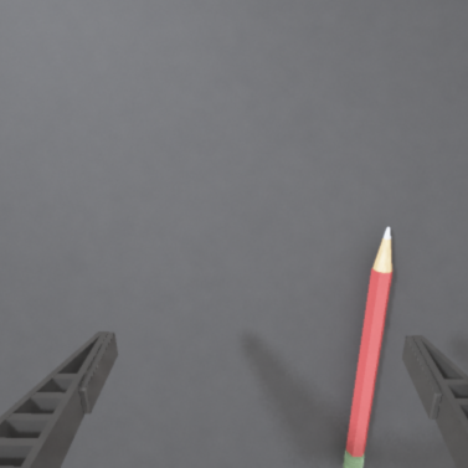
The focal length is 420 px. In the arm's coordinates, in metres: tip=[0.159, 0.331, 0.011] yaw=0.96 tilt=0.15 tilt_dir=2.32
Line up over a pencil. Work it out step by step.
Pencil: pixel (369, 355)
Where the gripper would land: (255, 271)
Gap right in the image ~ 0.061 m
Gap up in the image ~ -0.044 m
Image right, in the arm's axes = (cos(yaw), sin(yaw)) = (cos(0.96), sin(0.96)) = (0.574, 0.819)
Image up, in the arm's axes = (-sin(yaw), cos(yaw)) = (-0.819, 0.574)
Move = gap right * image right + gap up * image up = 0.061 * (0.574, 0.819) + (-0.044) * (-0.819, 0.574) = (0.071, 0.025) m
New position = tip + move = (0.159, 0.331) + (0.071, 0.025) = (0.230, 0.356) m
Distance to move = sqrt(0.071**2 + 0.025**2) = 0.075 m
Lined up before the move (within 0.02 m)? 0.075 >= 0.02, so no
